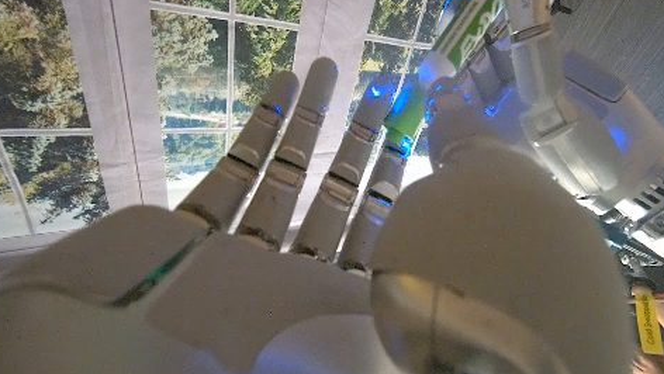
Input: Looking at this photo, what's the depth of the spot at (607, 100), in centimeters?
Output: roughly 19.6cm
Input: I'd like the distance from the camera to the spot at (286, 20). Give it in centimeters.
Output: roughly 54.5cm
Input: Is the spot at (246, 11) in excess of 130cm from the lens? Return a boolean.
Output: false
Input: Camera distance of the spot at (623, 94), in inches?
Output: roughly 7.7in
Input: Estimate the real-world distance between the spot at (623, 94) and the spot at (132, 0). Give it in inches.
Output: roughly 22.1in
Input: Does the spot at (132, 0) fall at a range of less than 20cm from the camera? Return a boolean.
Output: false
